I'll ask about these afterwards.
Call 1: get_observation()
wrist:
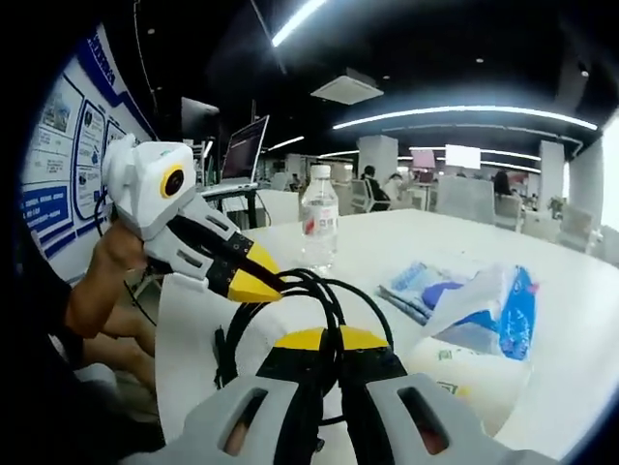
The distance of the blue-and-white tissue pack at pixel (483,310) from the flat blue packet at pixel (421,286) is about 16 cm.
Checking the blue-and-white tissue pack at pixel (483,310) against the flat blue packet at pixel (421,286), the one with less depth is the blue-and-white tissue pack.
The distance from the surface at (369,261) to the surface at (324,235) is 13 cm.
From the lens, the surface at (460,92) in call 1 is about 247 cm away.
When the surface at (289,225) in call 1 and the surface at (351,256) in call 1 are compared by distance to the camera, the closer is the surface at (351,256) in call 1.
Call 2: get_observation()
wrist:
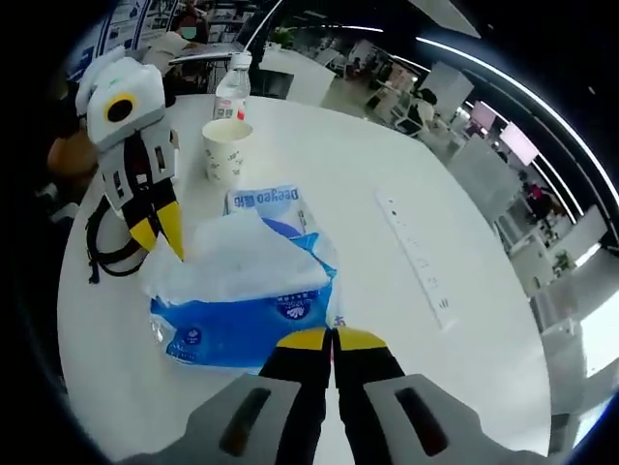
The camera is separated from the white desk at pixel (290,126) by 46 cm.
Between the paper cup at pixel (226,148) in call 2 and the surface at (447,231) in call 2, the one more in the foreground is the paper cup at pixel (226,148) in call 2.
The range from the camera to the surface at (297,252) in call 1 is 44 cm.
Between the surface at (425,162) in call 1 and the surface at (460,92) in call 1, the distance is 162 cm.
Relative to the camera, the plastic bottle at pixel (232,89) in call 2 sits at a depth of 22 cm.
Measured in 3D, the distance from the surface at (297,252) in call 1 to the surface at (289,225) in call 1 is 26 cm.
